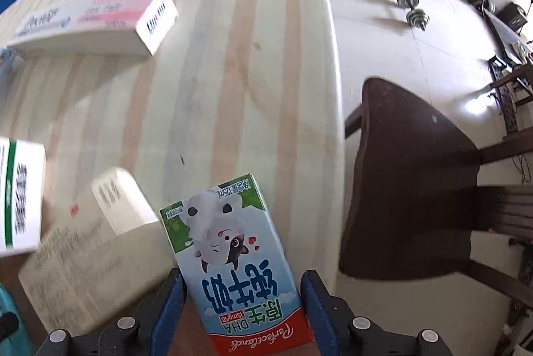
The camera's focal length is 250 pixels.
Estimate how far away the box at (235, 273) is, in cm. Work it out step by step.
Actual size ≈ 4.4 cm
Edges: (188, 291), (283, 255)
Apparent size = √((283 - 188)² + (291 - 255)²) = 102 px
Distance = focal length · actual size / apparent size = 250 · 4.4 / 102 = 10.8 cm
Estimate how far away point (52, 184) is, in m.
0.13
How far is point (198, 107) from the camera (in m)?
0.13
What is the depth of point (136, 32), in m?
0.11
